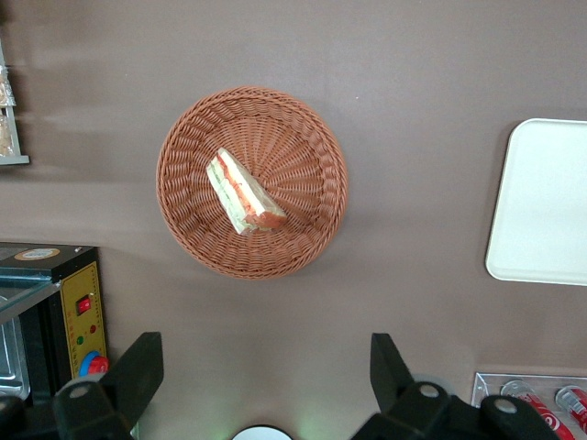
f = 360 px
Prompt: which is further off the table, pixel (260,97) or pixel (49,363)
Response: pixel (49,363)

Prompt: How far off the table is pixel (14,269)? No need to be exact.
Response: around 5 in

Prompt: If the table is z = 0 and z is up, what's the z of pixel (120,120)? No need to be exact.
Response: around 0 in

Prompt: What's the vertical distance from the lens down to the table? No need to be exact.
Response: around 23 in

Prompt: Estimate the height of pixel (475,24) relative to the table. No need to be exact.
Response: around 0 in

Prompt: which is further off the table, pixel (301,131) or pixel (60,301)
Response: pixel (60,301)

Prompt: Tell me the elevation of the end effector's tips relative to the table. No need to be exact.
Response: around 17 in

